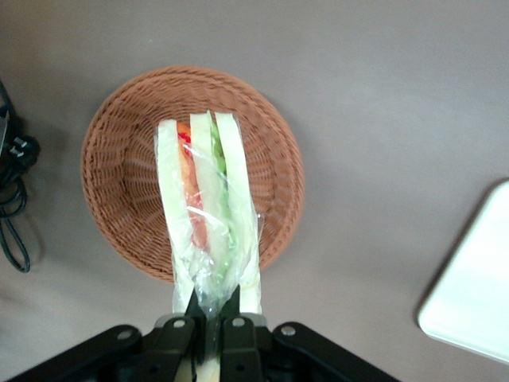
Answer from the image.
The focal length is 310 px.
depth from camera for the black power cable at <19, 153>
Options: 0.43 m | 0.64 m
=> 0.43 m
